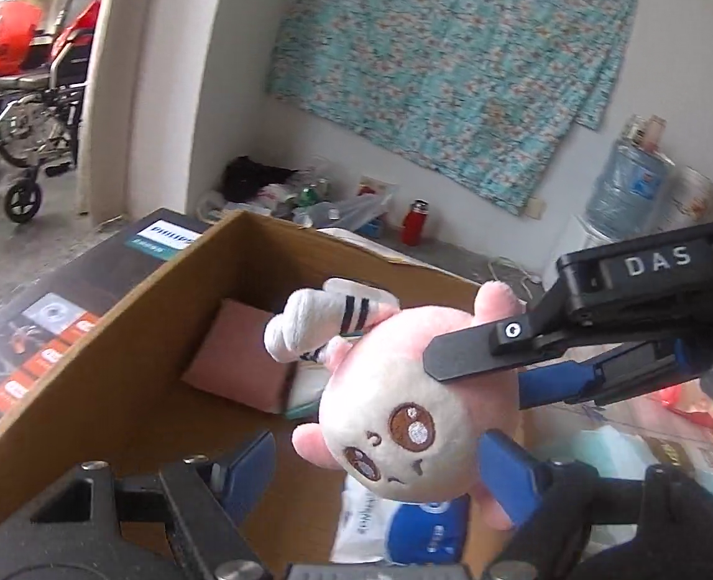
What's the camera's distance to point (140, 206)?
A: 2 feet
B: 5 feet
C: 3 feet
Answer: B
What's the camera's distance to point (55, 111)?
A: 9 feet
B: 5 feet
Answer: B
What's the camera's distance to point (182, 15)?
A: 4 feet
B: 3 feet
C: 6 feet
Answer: A
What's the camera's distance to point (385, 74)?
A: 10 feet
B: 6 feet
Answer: B
